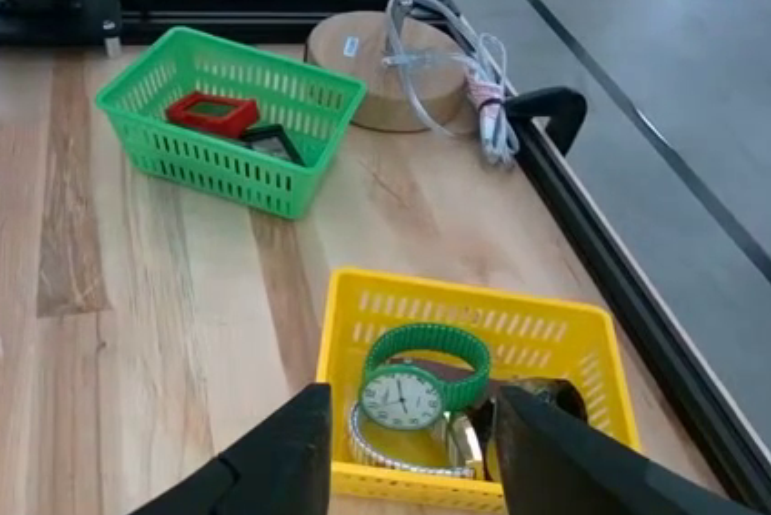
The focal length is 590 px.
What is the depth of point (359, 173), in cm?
45.1
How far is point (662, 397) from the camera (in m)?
0.36
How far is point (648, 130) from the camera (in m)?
2.31
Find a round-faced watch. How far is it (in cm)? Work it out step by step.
Position in the image: (408, 397)
Edges: (364, 367), (484, 387)
Apparent size = sqrt((484 - 364)^2 + (387 - 367)^2) = 122 px
Physical size: about 6.2 cm
Depth = focal length * physical size / apparent size = 590 * 6.2 / 122 = 30.0 cm
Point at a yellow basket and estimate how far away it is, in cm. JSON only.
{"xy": [550, 335], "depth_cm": 33.5}
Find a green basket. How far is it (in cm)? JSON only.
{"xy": [308, 97], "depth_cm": 44.1}
